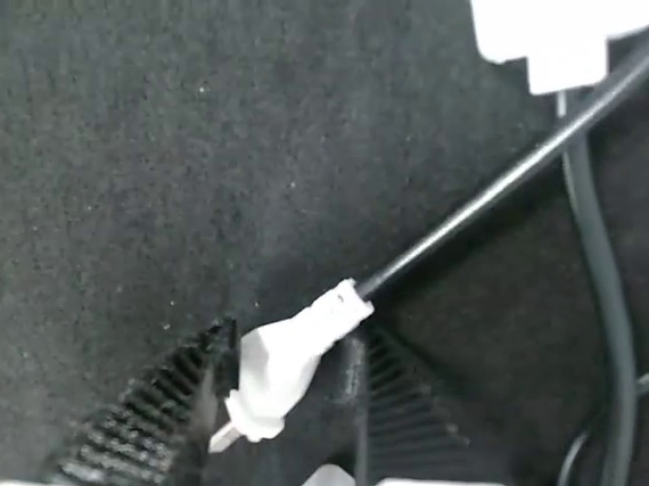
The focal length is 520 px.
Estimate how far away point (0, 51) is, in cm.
12.8
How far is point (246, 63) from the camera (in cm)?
11.0
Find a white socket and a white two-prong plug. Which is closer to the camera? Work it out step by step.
White socket: at (540, 33), depth: about 8.7 cm
White two-prong plug: at (279, 370), depth: about 11.8 cm
Compare the depths: 8.7 < 11.8
Closer: white socket
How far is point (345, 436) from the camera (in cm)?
12.5
